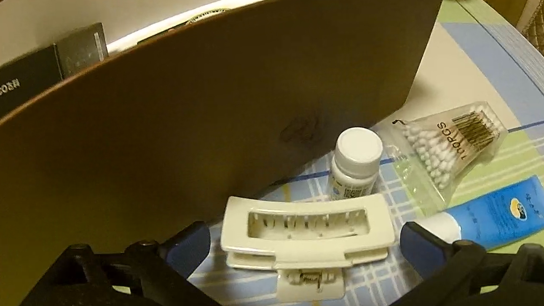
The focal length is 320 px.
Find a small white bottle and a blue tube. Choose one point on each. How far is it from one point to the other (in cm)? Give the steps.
Small white bottle: pixel (355, 165), depth ≈ 15.6 cm
Blue tube: pixel (509, 214), depth ≈ 17.1 cm
Offset in the image plane ≈ 11.3 cm
Depth offset = 17.1 − 15.6 = 1.5 cm
Distance = √(offset in the image plane² + depth offset²) = √(11.3² + 1.5²) = 11.4 cm
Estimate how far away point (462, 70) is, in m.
0.28
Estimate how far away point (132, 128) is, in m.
0.09
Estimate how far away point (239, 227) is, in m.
0.15
